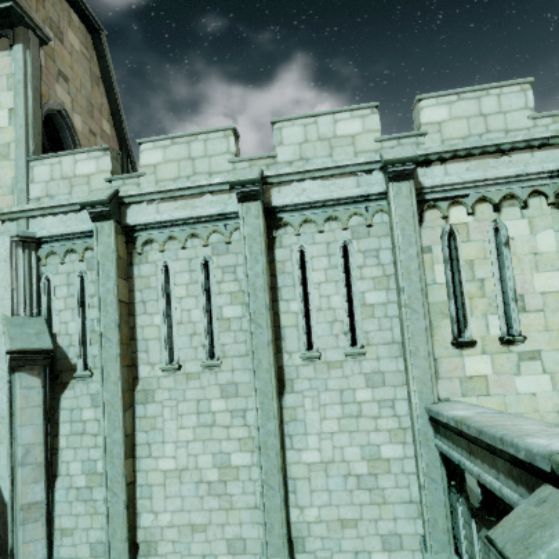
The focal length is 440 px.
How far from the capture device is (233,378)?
9.68m

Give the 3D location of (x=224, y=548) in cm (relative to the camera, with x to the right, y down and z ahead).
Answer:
(-117, 569, 868)

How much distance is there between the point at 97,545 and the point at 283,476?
4.46m

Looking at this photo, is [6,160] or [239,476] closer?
[239,476]

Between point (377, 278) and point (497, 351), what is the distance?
290 centimetres

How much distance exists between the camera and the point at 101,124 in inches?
633

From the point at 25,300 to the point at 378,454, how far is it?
8.85 meters

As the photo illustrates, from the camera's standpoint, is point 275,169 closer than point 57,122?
Yes

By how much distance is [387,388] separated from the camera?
917 cm

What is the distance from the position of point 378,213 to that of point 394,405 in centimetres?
419

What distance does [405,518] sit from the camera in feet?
27.5

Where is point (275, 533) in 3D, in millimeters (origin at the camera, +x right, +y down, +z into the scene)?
(-82, 5145, 8358)

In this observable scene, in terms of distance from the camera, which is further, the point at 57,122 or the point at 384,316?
the point at 57,122

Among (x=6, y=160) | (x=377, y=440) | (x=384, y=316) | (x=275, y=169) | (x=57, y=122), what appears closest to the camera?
(x=377, y=440)

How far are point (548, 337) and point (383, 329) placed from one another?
10.9 ft

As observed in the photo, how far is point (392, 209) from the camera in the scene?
9406mm

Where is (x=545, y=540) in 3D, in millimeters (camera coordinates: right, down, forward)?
(1910, 1872, 2973)

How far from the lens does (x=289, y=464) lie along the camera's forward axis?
8.99m

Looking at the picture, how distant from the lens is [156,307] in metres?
10.3

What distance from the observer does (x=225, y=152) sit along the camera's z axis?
34.7ft

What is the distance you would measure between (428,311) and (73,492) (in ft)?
29.1

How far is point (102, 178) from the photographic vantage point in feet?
35.8

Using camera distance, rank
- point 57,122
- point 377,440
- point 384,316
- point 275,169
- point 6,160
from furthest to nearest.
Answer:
point 57,122 → point 6,160 → point 275,169 → point 384,316 → point 377,440
